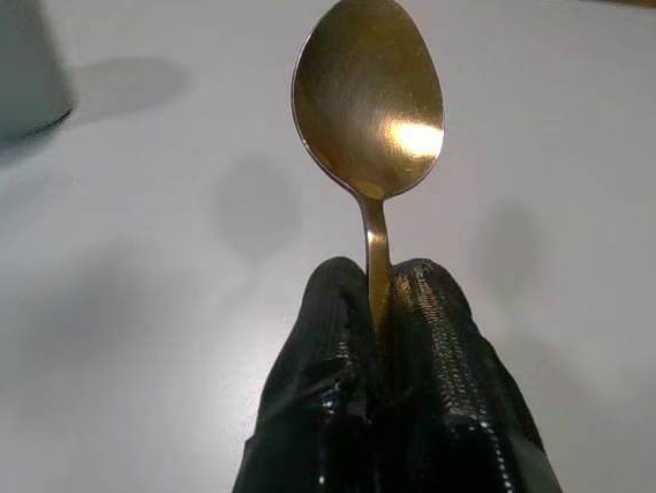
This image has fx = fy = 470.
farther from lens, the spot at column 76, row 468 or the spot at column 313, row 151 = the spot at column 76, row 468
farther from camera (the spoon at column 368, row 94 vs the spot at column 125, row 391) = the spot at column 125, row 391
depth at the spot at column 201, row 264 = 23.5 centimeters
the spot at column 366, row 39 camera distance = 12.2 centimeters
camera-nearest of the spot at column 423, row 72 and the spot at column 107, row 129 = the spot at column 423, row 72
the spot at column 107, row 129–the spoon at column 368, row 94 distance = 24.4 centimeters
